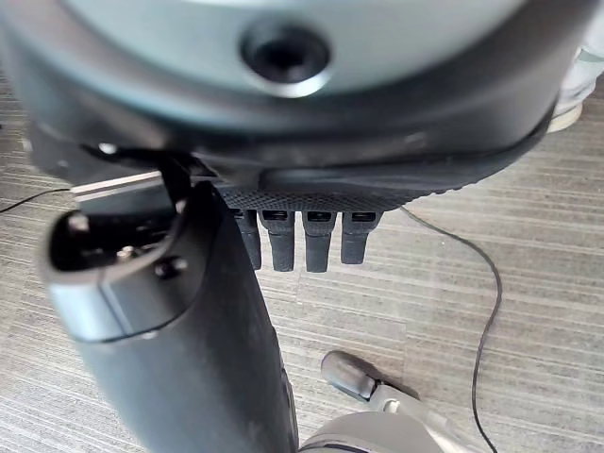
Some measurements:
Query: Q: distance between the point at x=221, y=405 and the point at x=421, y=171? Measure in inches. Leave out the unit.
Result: 3.0
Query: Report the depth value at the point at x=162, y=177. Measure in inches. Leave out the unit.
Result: 2.4
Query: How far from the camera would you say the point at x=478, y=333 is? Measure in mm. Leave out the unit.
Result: 580
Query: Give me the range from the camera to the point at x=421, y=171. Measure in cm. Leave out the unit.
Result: 7.0
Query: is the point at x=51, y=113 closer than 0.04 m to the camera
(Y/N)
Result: N
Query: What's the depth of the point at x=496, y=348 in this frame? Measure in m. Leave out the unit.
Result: 0.568
